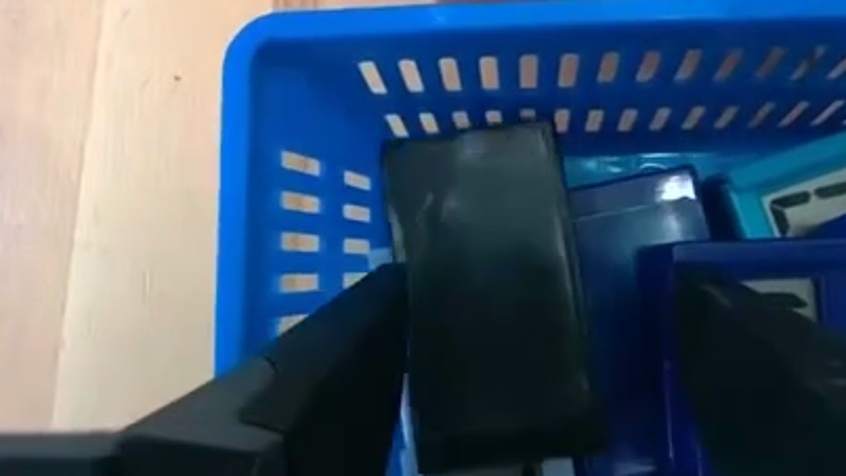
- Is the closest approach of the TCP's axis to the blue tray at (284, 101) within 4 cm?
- nope
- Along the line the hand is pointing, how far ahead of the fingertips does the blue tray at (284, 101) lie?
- 0.9 cm
